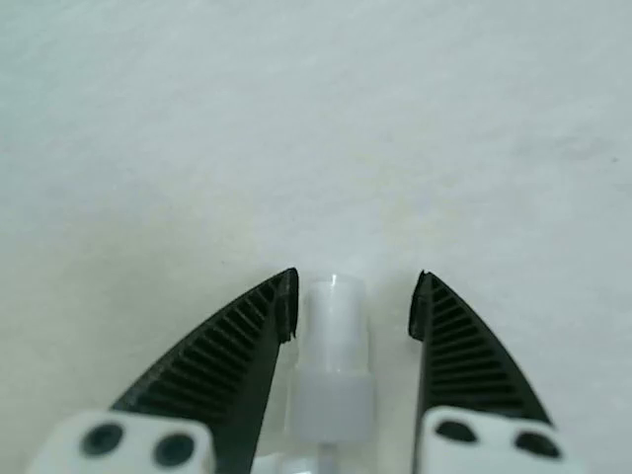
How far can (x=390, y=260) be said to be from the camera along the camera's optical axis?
155mm

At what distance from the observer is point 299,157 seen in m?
0.165

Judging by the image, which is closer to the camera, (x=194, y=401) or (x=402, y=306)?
(x=194, y=401)

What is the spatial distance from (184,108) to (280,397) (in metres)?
0.115

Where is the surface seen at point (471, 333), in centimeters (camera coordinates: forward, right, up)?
(10.5, 3.5, -2.3)

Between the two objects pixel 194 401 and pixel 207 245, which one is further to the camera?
pixel 207 245

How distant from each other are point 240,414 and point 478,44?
0.465 ft

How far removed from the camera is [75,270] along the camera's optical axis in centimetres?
17.8

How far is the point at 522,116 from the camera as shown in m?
0.152

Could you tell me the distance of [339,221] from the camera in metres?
0.160

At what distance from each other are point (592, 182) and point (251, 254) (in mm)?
118

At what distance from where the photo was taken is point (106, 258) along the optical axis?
176 mm

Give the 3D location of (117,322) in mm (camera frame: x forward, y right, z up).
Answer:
(172, -80, -33)

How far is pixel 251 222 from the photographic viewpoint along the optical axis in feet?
0.546

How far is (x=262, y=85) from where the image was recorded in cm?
17.0

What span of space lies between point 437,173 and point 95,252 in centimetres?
13.5

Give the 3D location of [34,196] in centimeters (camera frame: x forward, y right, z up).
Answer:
(18.5, -12.0, 1.7)

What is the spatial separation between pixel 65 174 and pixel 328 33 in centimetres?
12.0

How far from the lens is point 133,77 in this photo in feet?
0.600

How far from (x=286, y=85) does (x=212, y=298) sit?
0.084m

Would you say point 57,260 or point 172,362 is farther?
point 57,260
